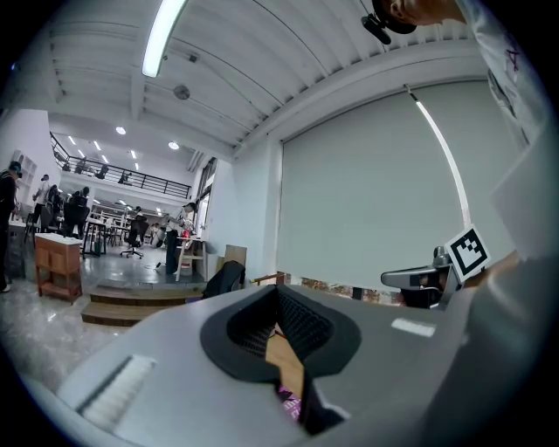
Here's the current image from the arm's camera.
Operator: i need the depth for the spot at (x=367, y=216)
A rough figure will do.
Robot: Close to 92 cm.
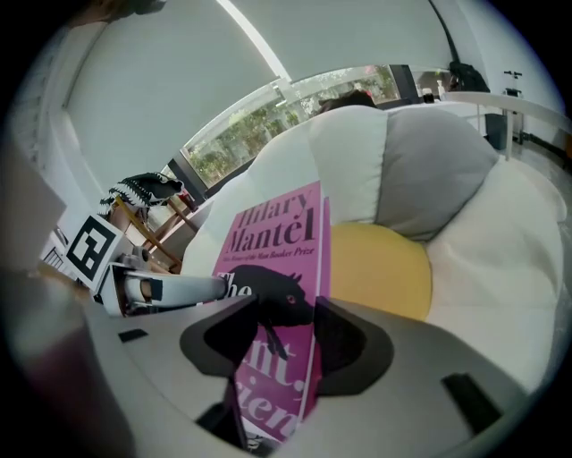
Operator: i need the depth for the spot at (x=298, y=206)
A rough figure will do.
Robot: Close to 13 cm.
